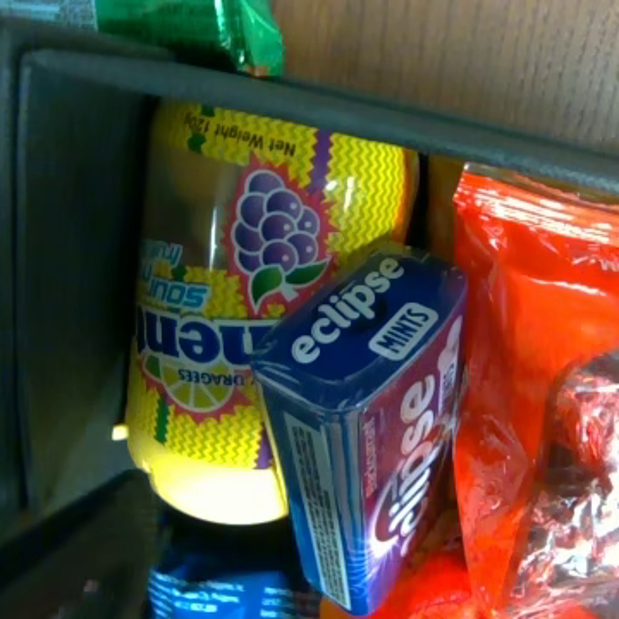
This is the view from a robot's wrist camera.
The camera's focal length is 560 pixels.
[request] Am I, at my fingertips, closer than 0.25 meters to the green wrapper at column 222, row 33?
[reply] Yes.
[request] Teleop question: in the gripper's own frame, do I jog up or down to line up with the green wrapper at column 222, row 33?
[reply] Up.
